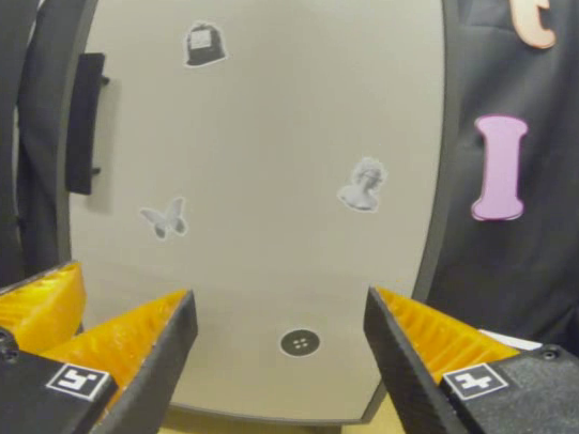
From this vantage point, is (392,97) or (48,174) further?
(48,174)

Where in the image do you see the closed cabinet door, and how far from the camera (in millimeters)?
(276,122), 268 millimeters

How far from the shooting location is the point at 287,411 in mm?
347

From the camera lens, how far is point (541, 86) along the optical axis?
2.350 ft

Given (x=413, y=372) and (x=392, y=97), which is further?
(x=392, y=97)

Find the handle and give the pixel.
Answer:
(85,123)

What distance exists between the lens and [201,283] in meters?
0.305

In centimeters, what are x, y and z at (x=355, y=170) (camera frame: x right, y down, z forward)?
(5.3, -4.2, 27.5)

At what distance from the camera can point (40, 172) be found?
0.743 m

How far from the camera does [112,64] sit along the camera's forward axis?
25.6 centimetres

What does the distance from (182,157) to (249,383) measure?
26.9cm

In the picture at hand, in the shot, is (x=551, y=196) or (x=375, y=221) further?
(x=551, y=196)

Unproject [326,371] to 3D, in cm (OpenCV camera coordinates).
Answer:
(4.0, 18.0, 32.7)

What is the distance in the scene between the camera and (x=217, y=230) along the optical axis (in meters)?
0.291

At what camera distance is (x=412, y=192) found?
27.8 centimetres

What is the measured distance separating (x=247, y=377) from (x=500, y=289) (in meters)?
0.821

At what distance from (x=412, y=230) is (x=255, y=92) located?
18.2cm

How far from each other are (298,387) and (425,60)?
0.375 m

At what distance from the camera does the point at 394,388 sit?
106 mm
